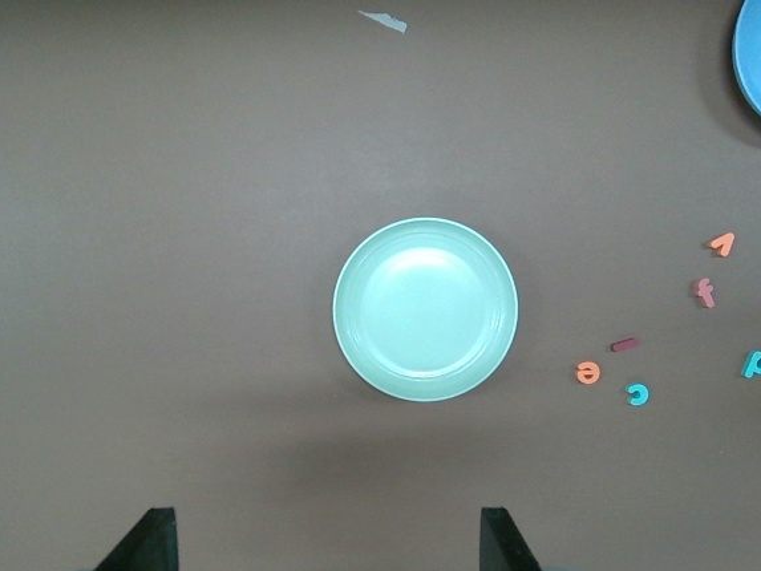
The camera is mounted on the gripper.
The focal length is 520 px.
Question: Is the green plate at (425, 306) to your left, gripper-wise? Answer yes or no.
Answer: No

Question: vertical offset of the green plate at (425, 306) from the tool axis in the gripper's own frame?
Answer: 0.047 m up.

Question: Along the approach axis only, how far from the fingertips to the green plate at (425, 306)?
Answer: That'd be 0.409 m.

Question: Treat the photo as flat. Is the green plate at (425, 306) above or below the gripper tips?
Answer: The green plate at (425, 306) appears above the gripper tips in the photo.

